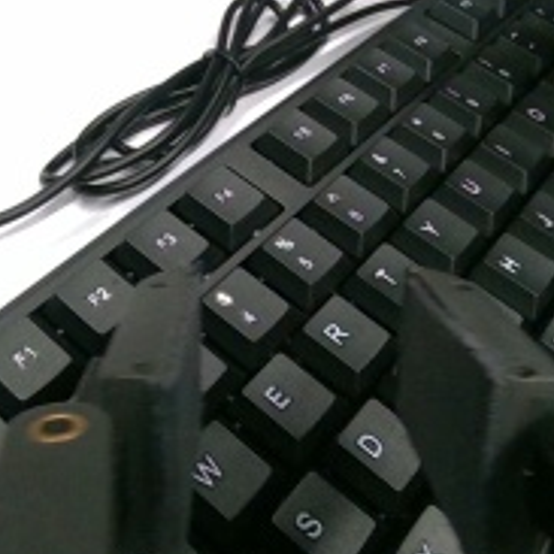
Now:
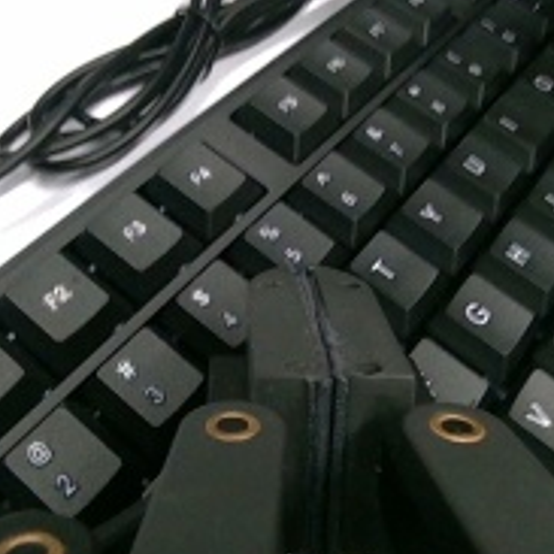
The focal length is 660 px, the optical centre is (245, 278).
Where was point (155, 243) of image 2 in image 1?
[184, 253]
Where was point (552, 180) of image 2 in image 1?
[543, 199]
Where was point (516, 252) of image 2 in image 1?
[508, 262]
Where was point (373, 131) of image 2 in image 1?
[379, 157]
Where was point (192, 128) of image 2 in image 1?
[216, 155]
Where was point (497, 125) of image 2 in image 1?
[493, 151]
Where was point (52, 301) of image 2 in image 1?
[95, 300]
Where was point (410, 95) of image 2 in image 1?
[413, 125]
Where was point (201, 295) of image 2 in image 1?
[224, 296]
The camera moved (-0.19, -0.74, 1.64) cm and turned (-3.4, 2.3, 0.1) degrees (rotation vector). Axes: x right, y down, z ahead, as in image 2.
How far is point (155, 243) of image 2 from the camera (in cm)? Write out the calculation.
Same point in image 1: (184, 253)
Lens distortion: small
Corrected for the turn = (184, 253) rotated by (3.4, -2.3, -0.1) degrees = (157, 214)
Parallax in y = 214 - 243 = -29 px
Pixels from centre = 214 - 278 = -64 px
Depth = (focal length * move down - pixels from centre * move ahead) / parallax = (660 * (-0.74) - (-64) * 1.64) / (-29) = (-488.4 - (-104.96)) / (-29) = -383.44 / (-29) = 13.2 cm
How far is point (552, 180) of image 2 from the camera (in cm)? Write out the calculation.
Same point in image 1: (543, 199)
Lens distortion: small
Corrected for the turn = (543, 199) rotated by (3.4, -2.3, -0.1) degrees = (514, 160)
Parallax in x = 514 - 552 = -38 px
Pixels from centre = 514 - 245 = 269 px
Depth = (focal length * move right - pixels from centre * move ahead) / parallax = (660 * (-0.19) - 269 * 1.64) / (-38) = (-125.4 - 441.16) / (-38) = -566.56 / (-38) = 14.9 cm
